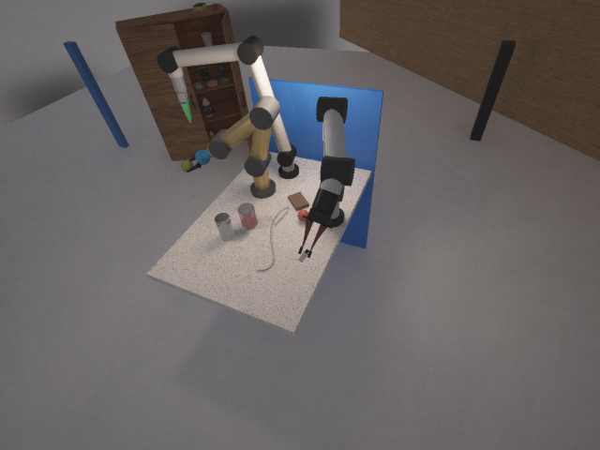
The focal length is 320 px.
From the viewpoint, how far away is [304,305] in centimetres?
118.6

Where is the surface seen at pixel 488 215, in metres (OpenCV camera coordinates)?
(1.407, -0.073, 2.363)

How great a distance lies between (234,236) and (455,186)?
6.553ft

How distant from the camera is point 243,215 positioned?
141.8 cm

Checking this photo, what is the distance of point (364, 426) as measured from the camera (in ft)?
4.847

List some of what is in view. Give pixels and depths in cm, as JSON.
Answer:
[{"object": "box", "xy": [298, 201], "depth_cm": 157.5}, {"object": "can", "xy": [224, 226], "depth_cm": 137.9}]

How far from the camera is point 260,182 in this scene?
1.598 meters

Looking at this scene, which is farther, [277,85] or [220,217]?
[277,85]

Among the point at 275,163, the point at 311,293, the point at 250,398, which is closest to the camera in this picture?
the point at 311,293

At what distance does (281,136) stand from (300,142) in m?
0.260

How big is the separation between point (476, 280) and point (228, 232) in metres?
1.560

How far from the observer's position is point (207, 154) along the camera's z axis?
1.589m

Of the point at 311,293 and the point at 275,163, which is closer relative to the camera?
the point at 311,293

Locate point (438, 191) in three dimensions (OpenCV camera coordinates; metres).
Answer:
(1.128, -0.272, 2.589)

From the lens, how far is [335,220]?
4.718ft

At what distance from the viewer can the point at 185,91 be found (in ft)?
5.120

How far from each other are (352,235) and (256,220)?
907 mm

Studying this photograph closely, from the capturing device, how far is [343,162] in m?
0.973
